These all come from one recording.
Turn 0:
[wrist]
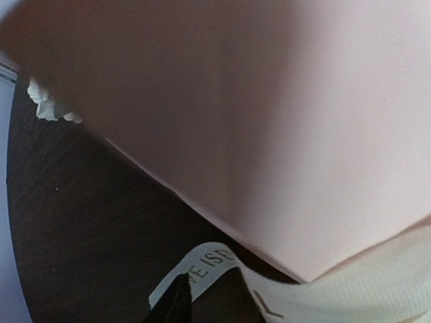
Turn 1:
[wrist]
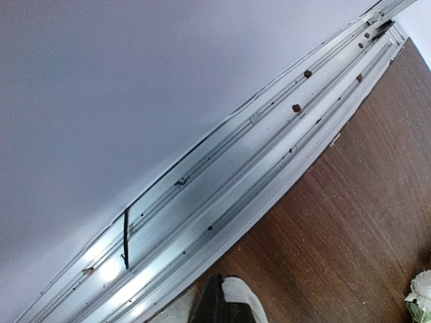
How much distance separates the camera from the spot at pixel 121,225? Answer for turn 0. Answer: The depth is 0.158 m.
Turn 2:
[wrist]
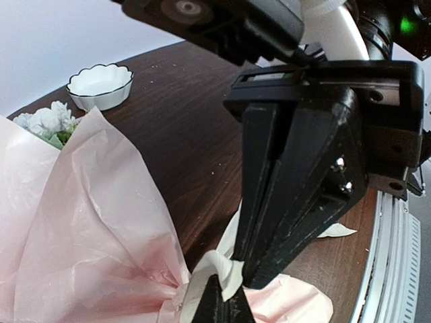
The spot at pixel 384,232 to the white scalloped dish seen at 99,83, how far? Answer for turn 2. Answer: About 0.641 m, straight-line.
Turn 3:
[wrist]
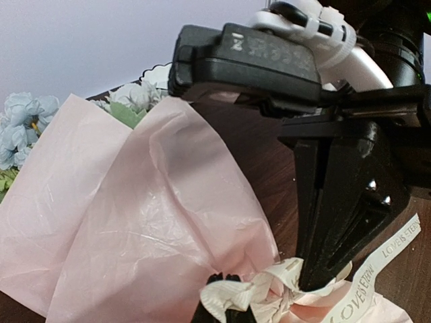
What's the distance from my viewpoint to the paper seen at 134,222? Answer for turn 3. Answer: 0.158 m from the camera.
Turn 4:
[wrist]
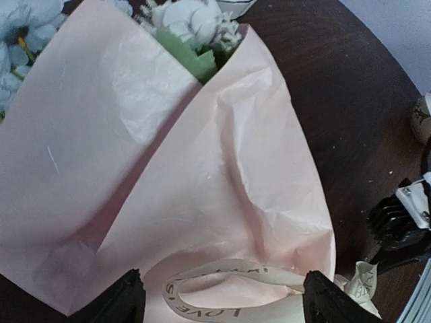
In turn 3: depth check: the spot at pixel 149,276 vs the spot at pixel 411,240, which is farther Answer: Looks like the spot at pixel 411,240.
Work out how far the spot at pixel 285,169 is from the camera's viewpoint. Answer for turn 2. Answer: Estimated at 0.082 m.
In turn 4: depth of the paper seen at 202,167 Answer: I'd estimate 0.132 m.
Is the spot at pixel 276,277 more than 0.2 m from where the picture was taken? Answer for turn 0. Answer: no
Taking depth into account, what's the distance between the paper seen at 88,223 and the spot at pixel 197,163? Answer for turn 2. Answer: approx 0.198 m
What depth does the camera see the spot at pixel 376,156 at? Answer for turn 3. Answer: Looks like 0.077 m.
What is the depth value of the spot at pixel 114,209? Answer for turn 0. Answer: Looks like 0.162 m.
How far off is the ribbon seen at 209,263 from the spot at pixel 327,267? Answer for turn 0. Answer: Straight line: 0.071 m.
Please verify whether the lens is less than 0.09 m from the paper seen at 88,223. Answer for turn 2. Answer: no
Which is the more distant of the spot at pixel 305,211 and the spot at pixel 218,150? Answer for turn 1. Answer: The spot at pixel 218,150 is deeper.
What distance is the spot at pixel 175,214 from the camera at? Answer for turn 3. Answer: Approximately 0.168 m.
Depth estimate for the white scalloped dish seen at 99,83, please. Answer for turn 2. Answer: I'd say 0.432 m.
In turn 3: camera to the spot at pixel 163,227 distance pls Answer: The spot at pixel 163,227 sits about 0.168 m away.
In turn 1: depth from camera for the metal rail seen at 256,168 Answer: The camera is 0.169 m from the metal rail seen at 256,168.
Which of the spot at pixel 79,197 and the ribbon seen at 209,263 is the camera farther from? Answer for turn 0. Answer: I'd go with the spot at pixel 79,197.
